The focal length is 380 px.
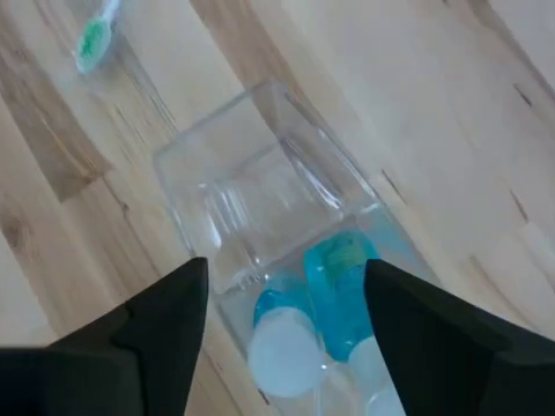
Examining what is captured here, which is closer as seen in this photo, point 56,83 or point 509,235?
point 509,235

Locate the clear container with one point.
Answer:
[263, 198]

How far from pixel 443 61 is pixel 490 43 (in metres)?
0.025

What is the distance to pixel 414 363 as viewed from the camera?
0.081 metres

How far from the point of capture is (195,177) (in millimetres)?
214

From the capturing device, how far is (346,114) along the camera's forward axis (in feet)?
0.686

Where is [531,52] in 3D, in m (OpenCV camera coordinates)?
(0.131, -0.080, 0.203)

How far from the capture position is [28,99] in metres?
0.224

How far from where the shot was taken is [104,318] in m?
0.067

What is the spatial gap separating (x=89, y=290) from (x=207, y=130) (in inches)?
4.69

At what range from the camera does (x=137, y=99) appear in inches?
8.59

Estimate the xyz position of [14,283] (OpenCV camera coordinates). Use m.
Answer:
(-0.164, 0.047, 0.221)

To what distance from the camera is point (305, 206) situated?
20.9 cm

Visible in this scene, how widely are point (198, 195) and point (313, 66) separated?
0.097 metres

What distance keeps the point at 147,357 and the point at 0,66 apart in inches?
10.01

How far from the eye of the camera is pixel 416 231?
204 mm

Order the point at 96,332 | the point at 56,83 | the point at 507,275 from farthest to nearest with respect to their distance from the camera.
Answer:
the point at 56,83 → the point at 507,275 → the point at 96,332

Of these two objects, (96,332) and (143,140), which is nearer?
(96,332)
